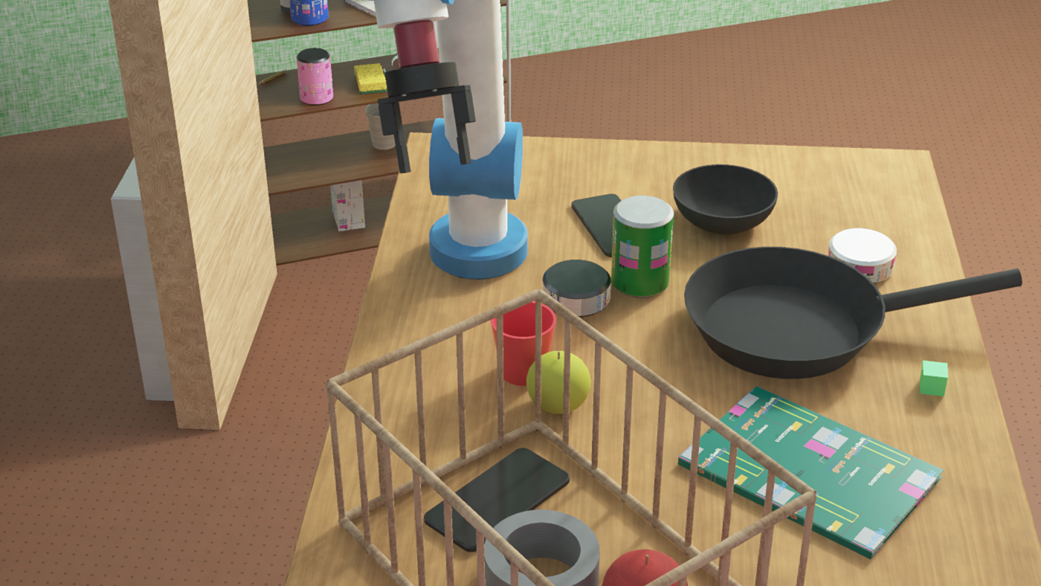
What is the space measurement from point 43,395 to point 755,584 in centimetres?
215.4

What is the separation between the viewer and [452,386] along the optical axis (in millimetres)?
1821

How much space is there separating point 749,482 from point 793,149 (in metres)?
0.751

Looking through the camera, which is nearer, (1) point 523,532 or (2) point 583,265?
(1) point 523,532

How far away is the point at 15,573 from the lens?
284.8cm

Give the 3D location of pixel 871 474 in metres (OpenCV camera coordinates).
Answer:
(0.376, 0.194, 1.677)

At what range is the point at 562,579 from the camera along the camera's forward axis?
1.496 metres

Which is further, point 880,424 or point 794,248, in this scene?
point 794,248

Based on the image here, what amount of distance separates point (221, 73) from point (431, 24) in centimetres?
154.2

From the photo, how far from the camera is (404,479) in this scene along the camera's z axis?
1.687 m

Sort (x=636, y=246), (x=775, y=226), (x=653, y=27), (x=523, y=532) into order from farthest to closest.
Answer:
(x=653, y=27)
(x=775, y=226)
(x=636, y=246)
(x=523, y=532)

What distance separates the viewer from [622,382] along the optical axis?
182.6 centimetres

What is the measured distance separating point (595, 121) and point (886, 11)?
116.5 centimetres

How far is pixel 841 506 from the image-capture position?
163.6 cm

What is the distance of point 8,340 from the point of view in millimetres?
3436

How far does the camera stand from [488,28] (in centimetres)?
179.4

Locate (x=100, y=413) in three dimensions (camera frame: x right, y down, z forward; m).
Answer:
(-0.865, 0.248, 3.229)
